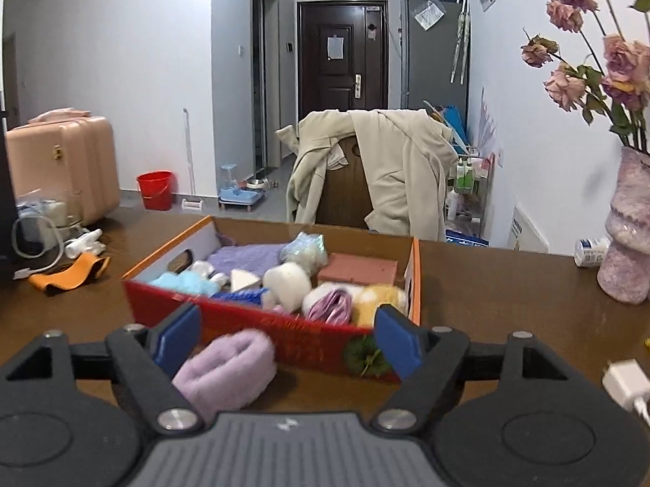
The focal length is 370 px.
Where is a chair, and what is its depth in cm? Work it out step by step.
Location: (345, 186)
Edge pixels: (325, 178), (367, 187)
Size in pixels = √((367 - 325)² + (187 - 178)²) = 43 px
Real size ≈ 14.0 cm
Distance from the camera = focal length × real size / size in pixels = 370 × 14.0 / 43 = 120.5 cm
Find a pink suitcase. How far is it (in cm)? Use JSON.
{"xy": [62, 161], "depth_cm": 63.7}
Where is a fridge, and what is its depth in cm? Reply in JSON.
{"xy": [433, 56], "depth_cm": 256.1}
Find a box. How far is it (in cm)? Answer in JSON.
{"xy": [287, 327], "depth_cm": 34.4}
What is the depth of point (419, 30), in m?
2.509
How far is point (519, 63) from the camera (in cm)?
126.3
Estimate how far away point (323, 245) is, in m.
0.548
